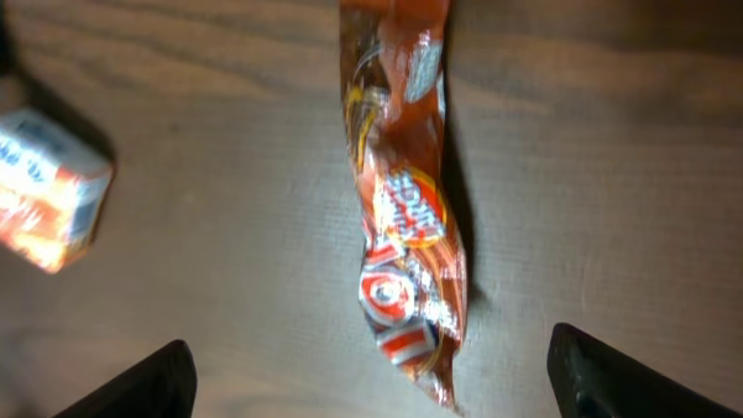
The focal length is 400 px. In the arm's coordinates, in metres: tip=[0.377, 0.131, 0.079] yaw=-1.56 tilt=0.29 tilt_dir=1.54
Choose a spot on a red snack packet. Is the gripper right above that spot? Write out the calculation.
Red snack packet: at (414, 282)
Where the gripper would land: (409, 248)
Error right in the picture ≈ 0.003 m
Error up in the picture ≈ -0.015 m
Picture right, in the arm's axes = (cos(yaw), sin(yaw)) = (cos(-1.56), sin(-1.56)) = (0.011, -1.000)
Picture up, in the arm's axes = (-sin(yaw), cos(yaw)) = (1.000, 0.011)
Move = error right × picture right + error up × picture up = 0.003 × (0.011, -1.000) + (-0.015) × (1.000, 0.011) = (-0.015, -0.003) m
Goal = tip + move = (0.377, 0.131) + (-0.015, -0.003) = (0.362, 0.128) m
Length of the move = √((-0.015)² + (-0.003)²) = 0.015 m
Lined up (within 0.02 m)? 0.015 < 0.02, so yes
